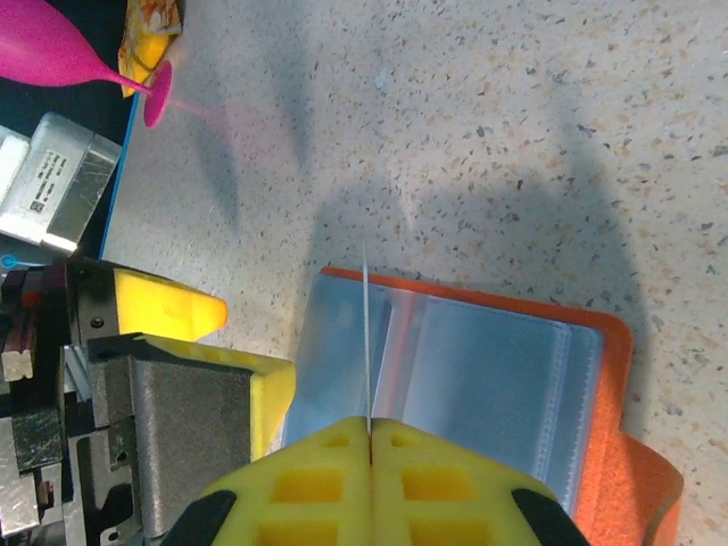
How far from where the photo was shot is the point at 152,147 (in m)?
0.475

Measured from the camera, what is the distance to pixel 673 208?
12.1 cm

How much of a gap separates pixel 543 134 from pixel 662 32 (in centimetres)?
4.2

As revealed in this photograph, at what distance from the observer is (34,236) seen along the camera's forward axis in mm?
142

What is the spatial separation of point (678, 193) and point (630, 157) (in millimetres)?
18

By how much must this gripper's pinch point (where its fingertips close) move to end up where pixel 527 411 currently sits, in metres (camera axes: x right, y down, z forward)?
(0.046, 0.004, 0.036)

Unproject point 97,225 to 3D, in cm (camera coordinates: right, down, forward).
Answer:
(-36.4, -7.0, 59.9)

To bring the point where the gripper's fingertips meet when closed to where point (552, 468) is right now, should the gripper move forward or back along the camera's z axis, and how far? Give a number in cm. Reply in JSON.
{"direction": "forward", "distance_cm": 2.8}

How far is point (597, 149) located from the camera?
5.43 inches

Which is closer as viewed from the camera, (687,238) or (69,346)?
(687,238)

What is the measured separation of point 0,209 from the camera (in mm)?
136

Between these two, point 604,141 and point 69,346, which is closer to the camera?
point 604,141

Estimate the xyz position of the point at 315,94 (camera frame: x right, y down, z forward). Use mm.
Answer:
(-29, -107, 259)

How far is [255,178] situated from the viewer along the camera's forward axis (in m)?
0.296

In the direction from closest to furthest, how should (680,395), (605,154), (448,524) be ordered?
(448,524) < (680,395) < (605,154)

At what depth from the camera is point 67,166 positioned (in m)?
0.142

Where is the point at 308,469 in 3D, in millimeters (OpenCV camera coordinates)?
(-9, 31, 71)

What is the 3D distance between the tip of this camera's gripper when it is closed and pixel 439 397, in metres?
0.064

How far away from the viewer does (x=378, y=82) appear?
0.721ft

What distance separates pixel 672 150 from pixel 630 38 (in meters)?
0.040

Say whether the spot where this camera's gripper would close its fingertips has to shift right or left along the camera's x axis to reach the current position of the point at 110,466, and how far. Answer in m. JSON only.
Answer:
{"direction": "left", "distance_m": 0.076}

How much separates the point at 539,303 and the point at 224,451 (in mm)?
113

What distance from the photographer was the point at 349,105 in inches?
9.21

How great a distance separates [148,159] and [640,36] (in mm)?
472

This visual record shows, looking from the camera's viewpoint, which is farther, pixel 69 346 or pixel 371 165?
pixel 371 165

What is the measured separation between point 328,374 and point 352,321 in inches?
1.07

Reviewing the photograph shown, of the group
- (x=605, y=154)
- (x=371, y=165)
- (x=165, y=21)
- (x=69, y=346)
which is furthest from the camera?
(x=165, y=21)
